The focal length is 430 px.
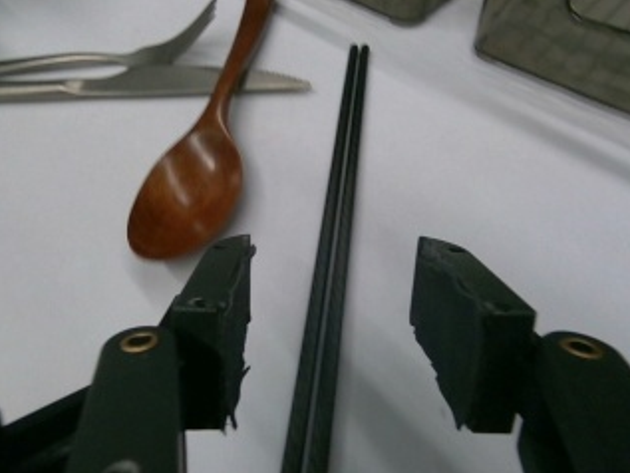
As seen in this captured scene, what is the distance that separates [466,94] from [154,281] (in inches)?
6.03

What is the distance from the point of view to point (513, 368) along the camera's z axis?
71mm

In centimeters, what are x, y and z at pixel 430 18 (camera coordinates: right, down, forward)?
(5.9, -11.2, 22.5)

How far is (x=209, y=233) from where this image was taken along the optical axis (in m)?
0.155

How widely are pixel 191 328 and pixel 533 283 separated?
11.8 centimetres

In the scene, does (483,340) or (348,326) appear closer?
(483,340)

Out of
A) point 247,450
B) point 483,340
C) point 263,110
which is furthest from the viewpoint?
point 263,110

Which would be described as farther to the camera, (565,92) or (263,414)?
(565,92)

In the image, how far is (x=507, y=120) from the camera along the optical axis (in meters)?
0.183

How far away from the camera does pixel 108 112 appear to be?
0.693 feet

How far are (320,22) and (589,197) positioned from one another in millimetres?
157

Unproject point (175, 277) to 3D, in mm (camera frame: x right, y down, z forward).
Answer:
(-52, 15, 158)

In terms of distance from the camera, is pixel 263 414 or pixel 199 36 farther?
pixel 199 36

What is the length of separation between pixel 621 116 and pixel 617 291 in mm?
80

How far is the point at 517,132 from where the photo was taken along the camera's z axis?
0.179 meters

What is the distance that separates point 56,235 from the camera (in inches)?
6.82

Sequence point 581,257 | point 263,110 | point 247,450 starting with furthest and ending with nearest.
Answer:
point 263,110 → point 581,257 → point 247,450

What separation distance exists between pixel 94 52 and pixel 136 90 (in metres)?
0.057

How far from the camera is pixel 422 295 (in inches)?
3.74

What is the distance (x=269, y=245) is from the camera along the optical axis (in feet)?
0.530

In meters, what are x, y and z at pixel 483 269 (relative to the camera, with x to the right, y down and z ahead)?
(0.032, 0.006, 0.084)

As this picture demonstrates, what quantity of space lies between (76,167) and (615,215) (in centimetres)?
21.9

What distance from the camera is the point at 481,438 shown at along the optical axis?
12.2 cm
